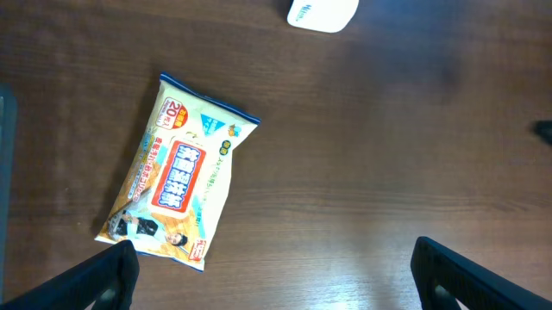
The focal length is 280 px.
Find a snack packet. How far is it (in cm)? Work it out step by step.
Pixel: (173, 194)
Opposite edges: (149, 253), (211, 99)
Apparent size = sqrt((211 - 149)^2 + (253 - 99)^2) = 166 px
Physical size: about 20.9 cm
Depth = focal length * physical size / apparent size = 280 * 20.9 / 166 = 35.3 cm
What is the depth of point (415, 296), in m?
0.465
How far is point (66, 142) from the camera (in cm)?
34.6
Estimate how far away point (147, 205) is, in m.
0.337
